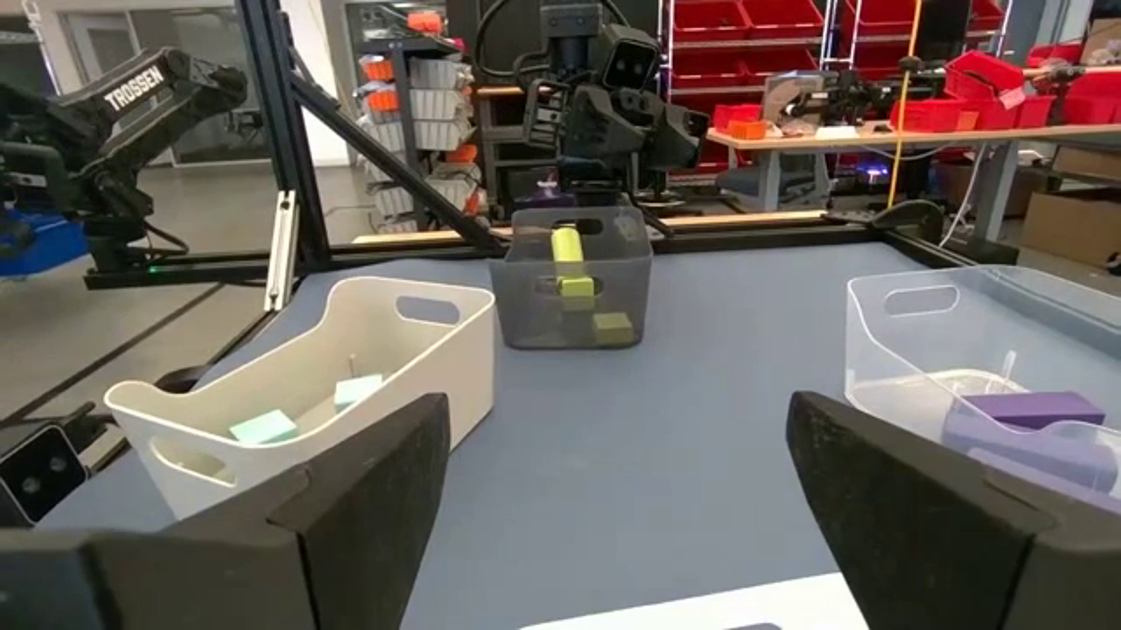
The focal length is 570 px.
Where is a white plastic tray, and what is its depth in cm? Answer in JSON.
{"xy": [372, 333], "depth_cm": 43.5}
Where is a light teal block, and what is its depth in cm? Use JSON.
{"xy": [270, 427], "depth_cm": 34.5}
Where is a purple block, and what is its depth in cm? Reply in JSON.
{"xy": [1034, 410], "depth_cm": 33.9}
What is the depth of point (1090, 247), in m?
2.832
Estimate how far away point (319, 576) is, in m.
0.061
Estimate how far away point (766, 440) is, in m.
0.360
